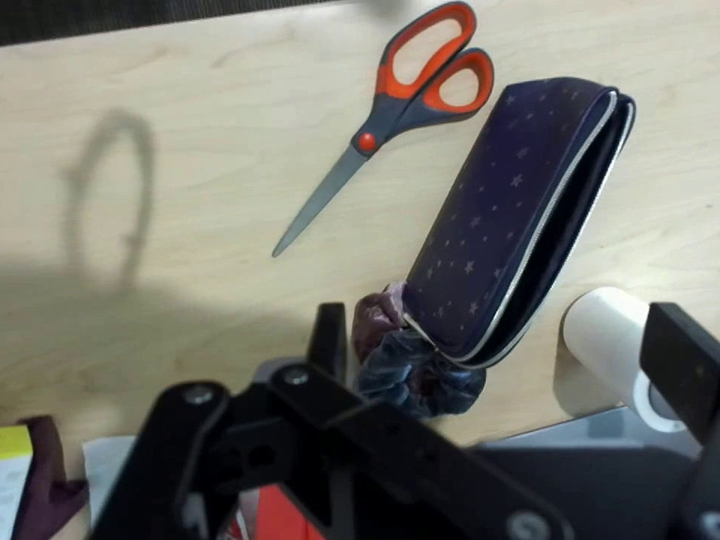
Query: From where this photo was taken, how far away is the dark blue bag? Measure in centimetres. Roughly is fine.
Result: 32 centimetres
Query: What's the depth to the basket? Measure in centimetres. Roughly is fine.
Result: no basket in this image
